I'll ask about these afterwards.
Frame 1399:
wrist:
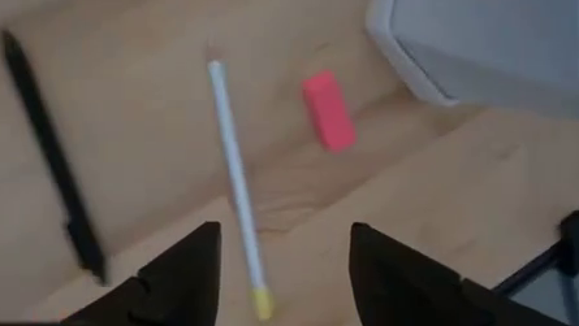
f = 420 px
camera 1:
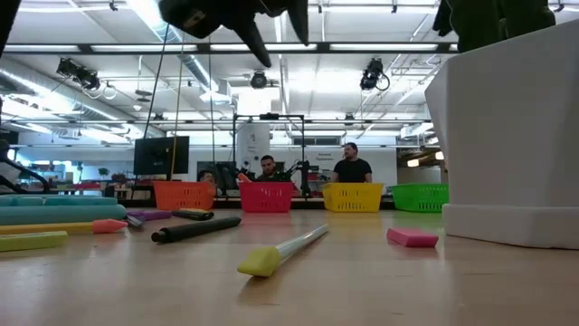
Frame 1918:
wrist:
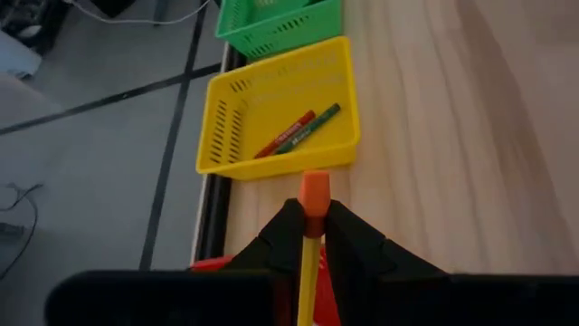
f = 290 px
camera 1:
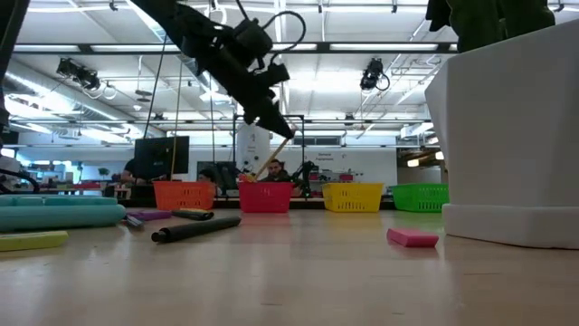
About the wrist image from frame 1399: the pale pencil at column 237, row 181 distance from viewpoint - 260 millimeters.
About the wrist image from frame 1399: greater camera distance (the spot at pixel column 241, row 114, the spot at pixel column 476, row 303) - The spot at pixel column 241, row 114.
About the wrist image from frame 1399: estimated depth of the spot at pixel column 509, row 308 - 66 millimeters.
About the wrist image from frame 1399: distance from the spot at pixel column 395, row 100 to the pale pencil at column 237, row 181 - 123 millimeters.
